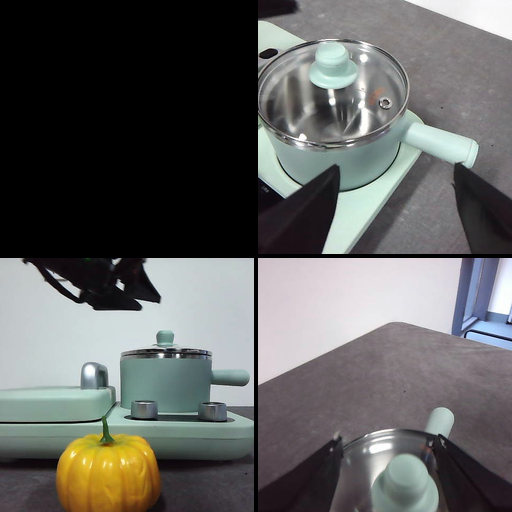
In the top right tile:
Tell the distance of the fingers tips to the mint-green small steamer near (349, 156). 0.138 m
